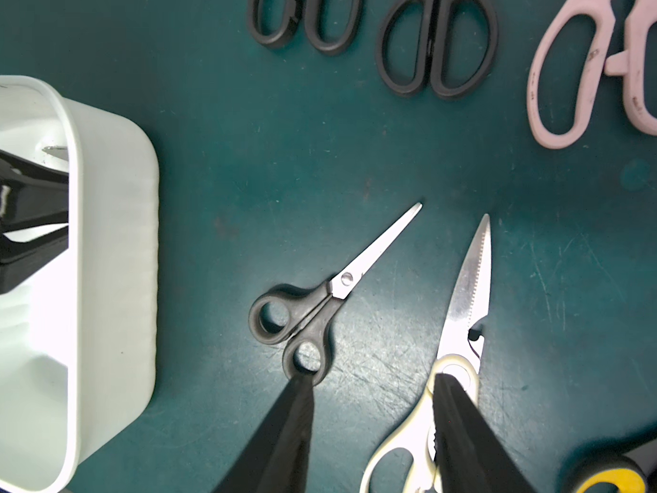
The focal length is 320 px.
**which one closer to gripper, the black scissors seen at (654,474) or the small black-handled scissors seen at (312,309)?**
The small black-handled scissors

